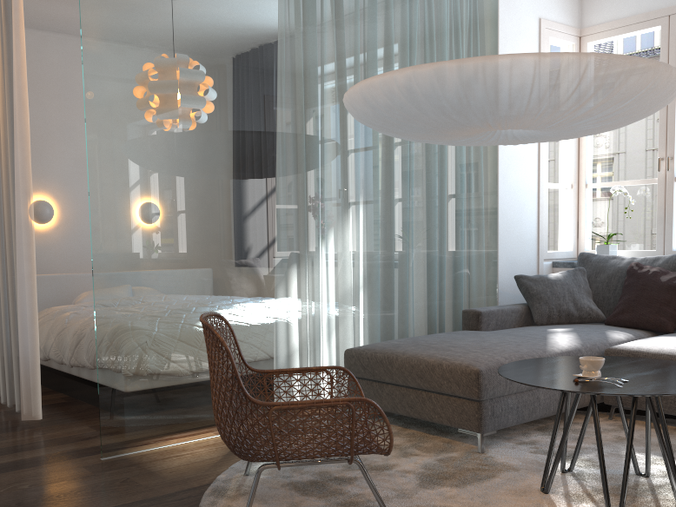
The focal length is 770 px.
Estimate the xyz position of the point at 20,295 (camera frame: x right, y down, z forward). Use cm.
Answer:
(-169, 23, 410)

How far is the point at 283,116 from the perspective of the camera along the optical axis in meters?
4.16

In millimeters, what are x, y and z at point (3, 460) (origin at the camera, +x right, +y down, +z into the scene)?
(-1560, 964, 3518)

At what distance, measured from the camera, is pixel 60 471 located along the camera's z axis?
332 centimetres

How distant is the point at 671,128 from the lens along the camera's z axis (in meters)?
5.33

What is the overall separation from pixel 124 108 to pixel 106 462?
1.63 meters

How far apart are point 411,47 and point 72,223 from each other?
3548mm

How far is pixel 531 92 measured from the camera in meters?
2.89

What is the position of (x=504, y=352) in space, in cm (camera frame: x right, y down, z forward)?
(82, 48, 374)

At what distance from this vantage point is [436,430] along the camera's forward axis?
3.92 metres

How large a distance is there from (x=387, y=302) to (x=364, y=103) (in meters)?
1.66

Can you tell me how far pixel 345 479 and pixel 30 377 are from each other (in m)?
1.97

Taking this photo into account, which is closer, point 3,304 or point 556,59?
point 556,59

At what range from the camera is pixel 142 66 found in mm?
3654

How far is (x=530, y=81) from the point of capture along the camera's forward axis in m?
2.84

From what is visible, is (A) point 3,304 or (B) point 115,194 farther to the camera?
(A) point 3,304

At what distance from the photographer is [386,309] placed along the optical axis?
4.64 meters

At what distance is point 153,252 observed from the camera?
12.1 ft

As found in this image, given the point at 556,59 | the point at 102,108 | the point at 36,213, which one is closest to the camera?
the point at 556,59

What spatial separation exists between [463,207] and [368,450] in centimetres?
266

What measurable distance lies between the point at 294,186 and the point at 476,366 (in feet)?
4.69

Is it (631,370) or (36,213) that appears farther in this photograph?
(36,213)

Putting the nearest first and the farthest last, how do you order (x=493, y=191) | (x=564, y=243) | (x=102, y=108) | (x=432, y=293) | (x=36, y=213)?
(x=102, y=108) < (x=432, y=293) < (x=493, y=191) < (x=36, y=213) < (x=564, y=243)
